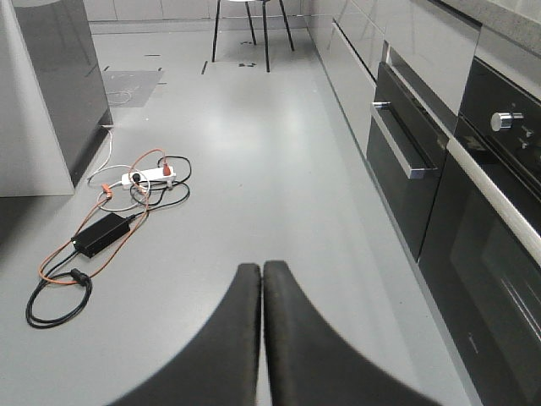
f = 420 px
Check which of the surface at [156, 43] and the surface at [502, 101] is farther from the camera. Reply in plain English.
Answer: Between the surface at [156, 43] and the surface at [502, 101], the more distant from the lens is the surface at [156, 43].
Check which of the surface at [313, 278] and the surface at [232, 46] is farther from the camera. Reply in plain English.
Answer: Between the surface at [313, 278] and the surface at [232, 46], the more distant from the lens is the surface at [232, 46].
Check which of the surface at [248, 39] and the surface at [180, 254] is farther from the camera. Reply in plain English.
Answer: Between the surface at [248, 39] and the surface at [180, 254], the more distant from the lens is the surface at [248, 39].
Distance from camera to the surface at [478, 63]: does it exceed 1 foot?
Answer: yes
